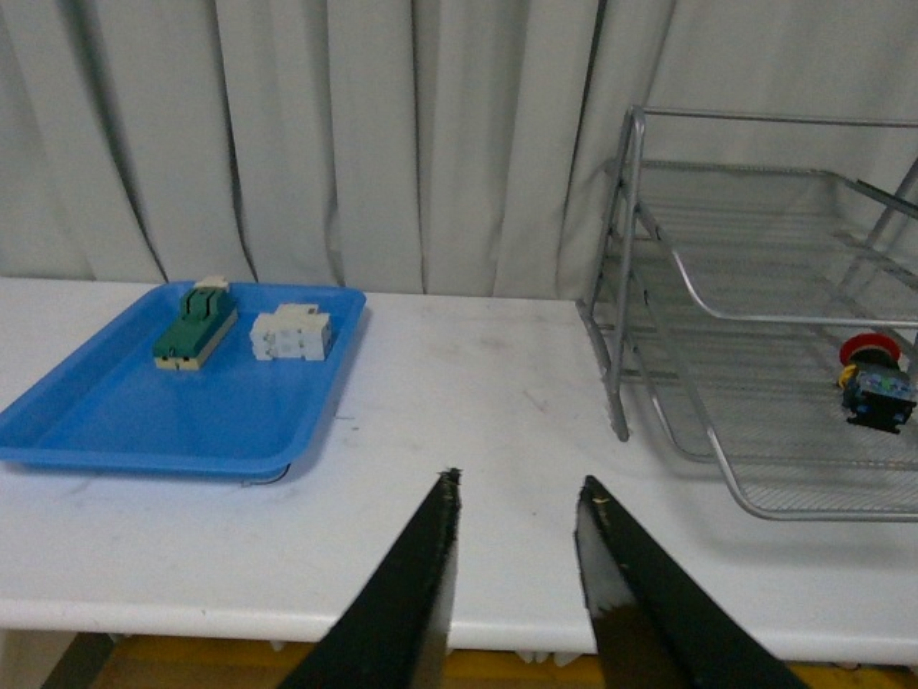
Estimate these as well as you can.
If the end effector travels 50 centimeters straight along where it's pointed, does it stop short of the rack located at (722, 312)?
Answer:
no
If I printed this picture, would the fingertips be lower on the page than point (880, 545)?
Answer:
no
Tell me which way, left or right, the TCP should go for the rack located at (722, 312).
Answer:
right
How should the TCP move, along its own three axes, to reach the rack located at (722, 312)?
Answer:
right by 16.8 centimeters; down by 9.8 centimeters; forward by 26.6 centimeters
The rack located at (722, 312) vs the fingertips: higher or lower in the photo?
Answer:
higher
